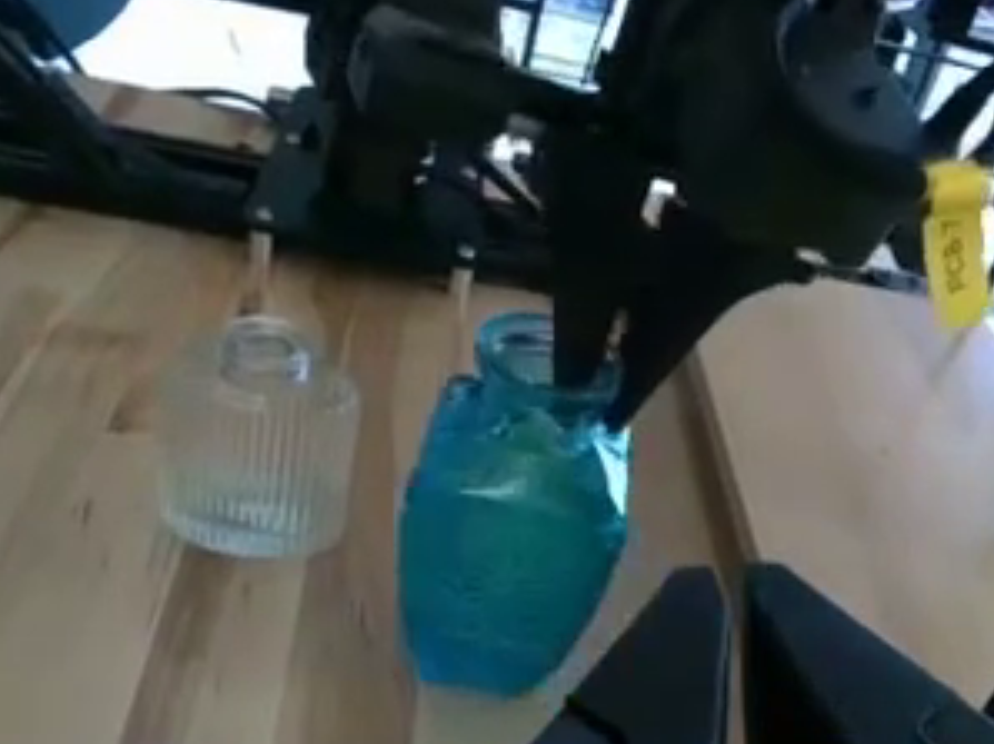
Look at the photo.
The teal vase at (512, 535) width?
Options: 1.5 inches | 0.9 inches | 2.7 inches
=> 2.7 inches
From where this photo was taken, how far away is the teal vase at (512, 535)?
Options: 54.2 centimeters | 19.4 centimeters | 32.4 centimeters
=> 32.4 centimeters
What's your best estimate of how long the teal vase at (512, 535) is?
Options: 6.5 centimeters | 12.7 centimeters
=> 12.7 centimeters
